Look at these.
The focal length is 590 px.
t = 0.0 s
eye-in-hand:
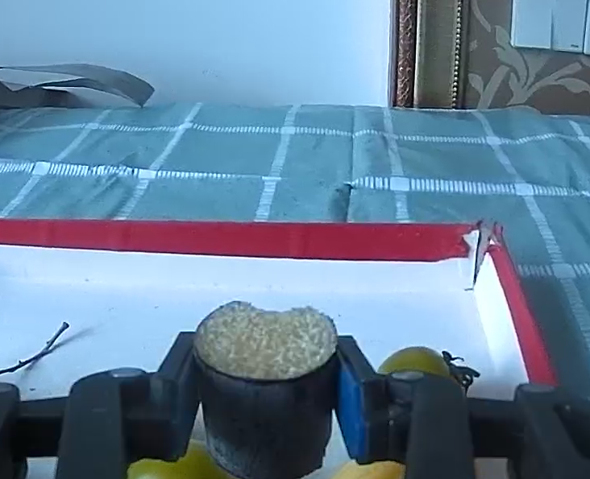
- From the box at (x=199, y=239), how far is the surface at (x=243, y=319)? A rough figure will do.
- 17 cm
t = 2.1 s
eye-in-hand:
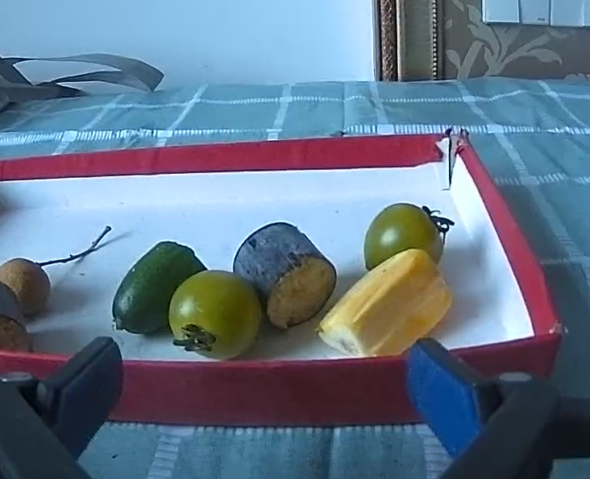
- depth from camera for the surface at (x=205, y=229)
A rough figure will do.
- 32 cm
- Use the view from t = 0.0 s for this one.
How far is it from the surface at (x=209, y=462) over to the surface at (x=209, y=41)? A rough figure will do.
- 60 cm
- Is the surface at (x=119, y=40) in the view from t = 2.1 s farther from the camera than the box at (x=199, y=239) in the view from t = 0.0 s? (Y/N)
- Y
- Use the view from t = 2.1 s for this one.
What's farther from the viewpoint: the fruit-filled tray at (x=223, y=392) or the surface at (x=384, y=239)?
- The surface at (x=384, y=239)
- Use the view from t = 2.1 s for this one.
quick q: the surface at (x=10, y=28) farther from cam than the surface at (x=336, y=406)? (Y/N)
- Y
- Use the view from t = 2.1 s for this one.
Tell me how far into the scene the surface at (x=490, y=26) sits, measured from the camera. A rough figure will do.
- 67 cm
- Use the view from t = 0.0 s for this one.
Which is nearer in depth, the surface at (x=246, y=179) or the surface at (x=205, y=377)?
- The surface at (x=205, y=377)
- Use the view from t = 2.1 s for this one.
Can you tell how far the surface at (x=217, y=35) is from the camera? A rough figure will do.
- 75 cm
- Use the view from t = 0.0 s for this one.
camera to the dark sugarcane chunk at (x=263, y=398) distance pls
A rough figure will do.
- 12 cm
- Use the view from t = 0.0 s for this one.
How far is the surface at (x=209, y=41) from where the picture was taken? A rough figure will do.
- 68 cm
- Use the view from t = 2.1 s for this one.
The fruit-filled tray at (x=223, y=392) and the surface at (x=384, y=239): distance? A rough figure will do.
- 11 cm
